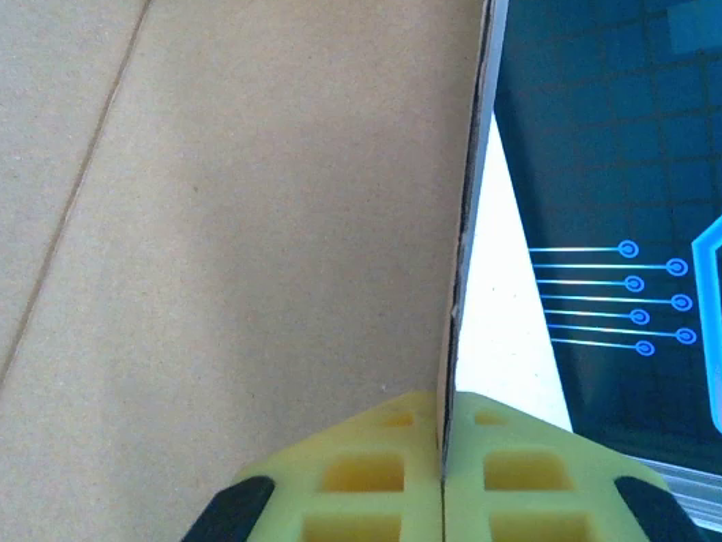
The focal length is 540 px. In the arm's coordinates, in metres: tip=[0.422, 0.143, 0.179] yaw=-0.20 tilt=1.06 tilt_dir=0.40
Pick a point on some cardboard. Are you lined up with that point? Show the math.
Cardboard: at (247, 138)
Where the gripper would land, going straight down: (97, 346)
Error right in the picture ≈ 0.018 m
Error up in the picture ≈ 0.063 m
Picture right, in the arm's axes = (cos(yaw), sin(yaw)) = (cos(-0.20), sin(-0.20)) = (0.980, -0.199)
Picture up, in the arm's axes = (-sin(yaw), cos(yaw)) = (0.199, 0.980)
Move = error right × picture right + error up × picture up = 0.018 × (0.980, -0.199) + 0.063 × (0.199, 0.980) = (0.030, 0.058) m
Target = tip + move = (0.422, 0.143) + (0.030, 0.058) = (0.452, 0.201) m
Length of the move = √(0.030² + 0.058²) = 0.065 m
Lined up (within 0.02 m)? 0.065 ≥ 0.02, so no
